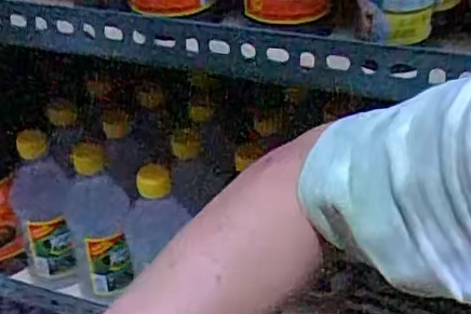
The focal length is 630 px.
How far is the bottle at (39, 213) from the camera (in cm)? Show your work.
Edges: (34, 129), (47, 279)
Real size ≈ 15.0 cm
Size in the image = √((47 - 34)² + (279 - 129)²) = 151 px
Distance from the camera = focal length × real size / size in the image = 630 × 15.0 / 151 = 62.6 cm
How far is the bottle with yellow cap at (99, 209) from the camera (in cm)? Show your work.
Edges: (95, 143), (101, 297)
Real size ≈ 15.0 cm
Size in the image = √((101 - 95)² + (297 - 143)²) = 154 px
Distance from the camera = focal length × real size / size in the image = 630 × 15.0 / 154 = 61.4 cm
